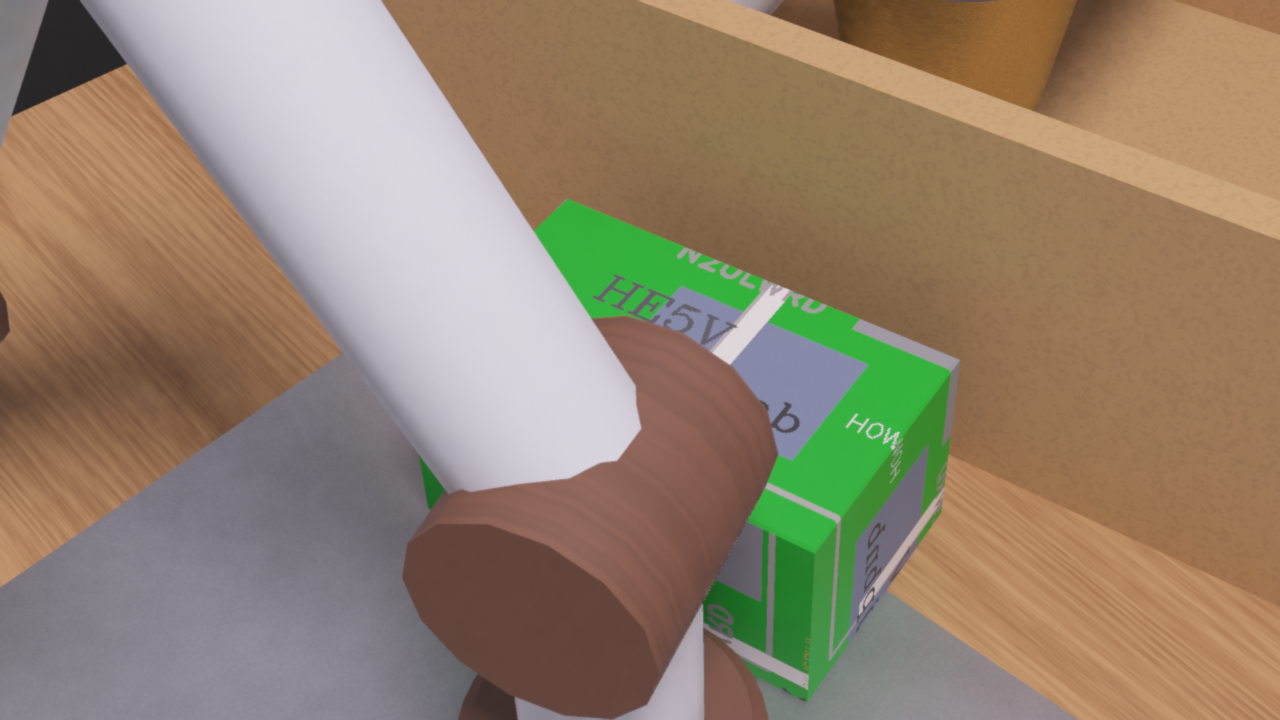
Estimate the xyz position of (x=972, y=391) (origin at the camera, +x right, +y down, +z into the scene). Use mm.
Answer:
(94, 9, 527)

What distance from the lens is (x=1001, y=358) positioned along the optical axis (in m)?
0.51

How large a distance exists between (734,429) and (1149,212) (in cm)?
13.2

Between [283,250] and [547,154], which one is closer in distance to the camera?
[283,250]

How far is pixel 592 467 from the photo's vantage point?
36.4 centimetres

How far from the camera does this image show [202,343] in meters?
0.59

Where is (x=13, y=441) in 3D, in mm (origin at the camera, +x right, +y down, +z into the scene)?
(-190, 25, 566)

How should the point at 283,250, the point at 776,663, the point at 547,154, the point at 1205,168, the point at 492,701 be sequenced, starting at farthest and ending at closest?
1. the point at 1205,168
2. the point at 547,154
3. the point at 776,663
4. the point at 492,701
5. the point at 283,250

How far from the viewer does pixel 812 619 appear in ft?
1.52

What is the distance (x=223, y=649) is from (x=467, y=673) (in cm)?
6.8

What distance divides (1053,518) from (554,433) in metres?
0.22

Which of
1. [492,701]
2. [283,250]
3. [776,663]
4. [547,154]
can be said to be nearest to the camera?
[283,250]

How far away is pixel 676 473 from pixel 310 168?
0.316ft

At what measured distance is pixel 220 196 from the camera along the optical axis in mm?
645

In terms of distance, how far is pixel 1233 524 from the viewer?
1.633 feet

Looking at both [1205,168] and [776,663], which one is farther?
[1205,168]

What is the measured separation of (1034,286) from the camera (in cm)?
48.8

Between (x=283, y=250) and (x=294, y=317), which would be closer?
(x=283, y=250)

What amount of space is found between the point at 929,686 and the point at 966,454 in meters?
0.08

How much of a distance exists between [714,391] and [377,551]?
17.8cm

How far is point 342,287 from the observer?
1.119ft

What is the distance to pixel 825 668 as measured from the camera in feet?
1.61

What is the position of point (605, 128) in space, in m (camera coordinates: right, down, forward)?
(-0.010, -0.068, 0.552)
